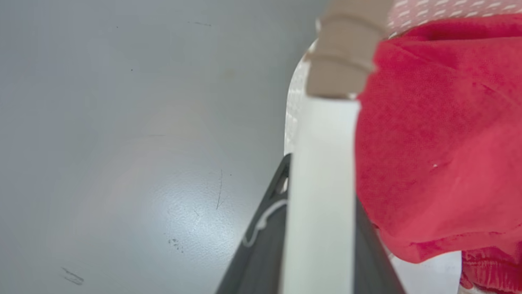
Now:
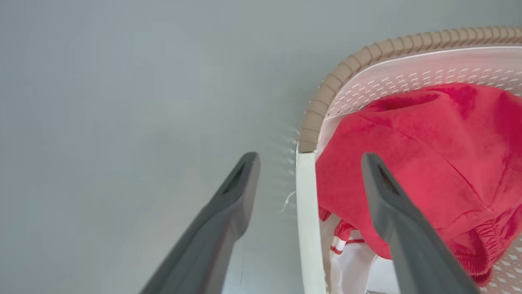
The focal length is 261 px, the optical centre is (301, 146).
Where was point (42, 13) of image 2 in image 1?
out of view
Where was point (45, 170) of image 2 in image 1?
out of view
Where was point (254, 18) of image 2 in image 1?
out of view
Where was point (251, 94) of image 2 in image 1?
out of view
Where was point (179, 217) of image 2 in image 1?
[129, 147]
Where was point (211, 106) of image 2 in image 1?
[162, 3]
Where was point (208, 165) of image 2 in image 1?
[161, 85]
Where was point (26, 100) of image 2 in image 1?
out of view
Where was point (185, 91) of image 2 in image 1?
out of view
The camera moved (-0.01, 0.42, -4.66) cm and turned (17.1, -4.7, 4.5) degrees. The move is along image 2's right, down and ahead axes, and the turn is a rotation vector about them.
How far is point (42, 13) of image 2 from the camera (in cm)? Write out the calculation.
Match in image 1: out of view, so can't triangulate
Depth ≈ 24.2 cm
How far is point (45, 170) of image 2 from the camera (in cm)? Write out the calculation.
Match in image 1: out of view, so can't triangulate
Depth ≈ 23.9 cm
